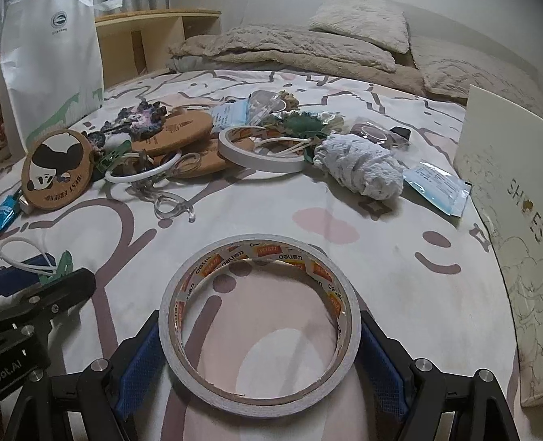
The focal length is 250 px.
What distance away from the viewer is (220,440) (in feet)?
0.23

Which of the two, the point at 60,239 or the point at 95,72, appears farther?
the point at 95,72

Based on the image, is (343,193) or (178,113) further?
(178,113)

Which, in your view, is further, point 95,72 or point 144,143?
point 95,72

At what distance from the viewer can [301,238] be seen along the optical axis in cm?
15.9

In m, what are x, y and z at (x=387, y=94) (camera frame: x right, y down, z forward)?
(0.295, -0.329, 0.528)

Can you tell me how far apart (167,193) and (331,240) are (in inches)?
5.60

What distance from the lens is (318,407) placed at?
0.262 feet

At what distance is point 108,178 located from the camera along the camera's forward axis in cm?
20.1

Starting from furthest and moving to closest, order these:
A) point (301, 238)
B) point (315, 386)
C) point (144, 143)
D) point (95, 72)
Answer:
1. point (95, 72)
2. point (144, 143)
3. point (301, 238)
4. point (315, 386)

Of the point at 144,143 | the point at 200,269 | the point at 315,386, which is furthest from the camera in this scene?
the point at 144,143

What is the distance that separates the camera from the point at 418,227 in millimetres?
163

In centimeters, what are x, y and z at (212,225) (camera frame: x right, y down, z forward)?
(-4.1, 0.4, 17.1)

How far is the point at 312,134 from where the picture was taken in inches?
9.56

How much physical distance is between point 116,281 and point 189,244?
55 millimetres

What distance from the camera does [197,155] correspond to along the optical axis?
0.726 ft

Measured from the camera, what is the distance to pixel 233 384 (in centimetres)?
8.9

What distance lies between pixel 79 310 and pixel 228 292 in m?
0.10

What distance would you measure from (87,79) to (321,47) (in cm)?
71.2

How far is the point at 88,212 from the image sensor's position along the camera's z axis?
19.4cm

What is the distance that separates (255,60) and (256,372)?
0.90m

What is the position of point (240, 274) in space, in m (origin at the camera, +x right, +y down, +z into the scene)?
(-0.017, 0.030, 0.137)

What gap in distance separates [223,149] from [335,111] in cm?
27.1
